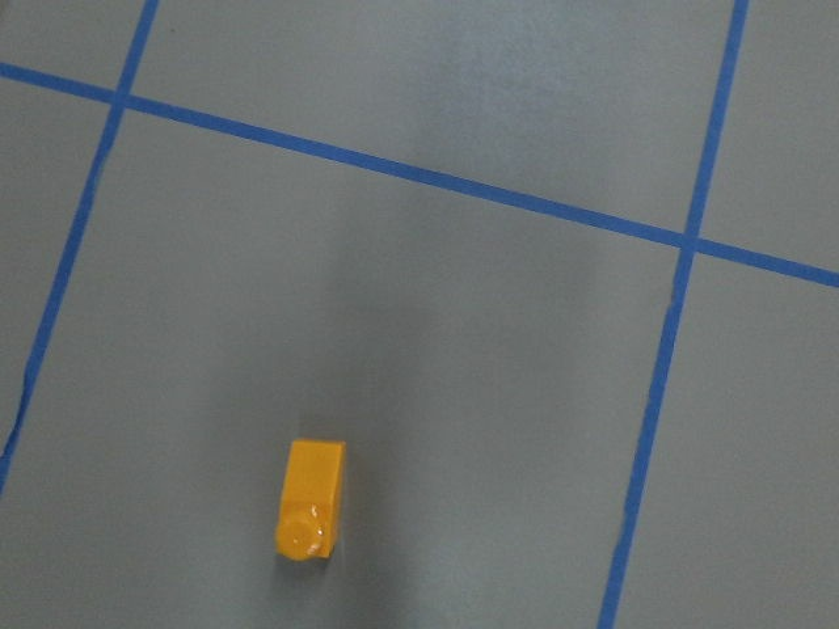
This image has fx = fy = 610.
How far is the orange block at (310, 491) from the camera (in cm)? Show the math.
True size ≈ 7.1 cm
Opposite edges: (304, 558), (315, 440)
Apparent size = √((315 - 304)² + (558 - 440)²) = 119 px
Depth = focal length × true size / apparent size = 610 × 7.1 / 119 = 36.4 cm
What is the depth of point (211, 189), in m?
0.415
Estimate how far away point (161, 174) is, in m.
0.416
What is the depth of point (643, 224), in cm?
41.2
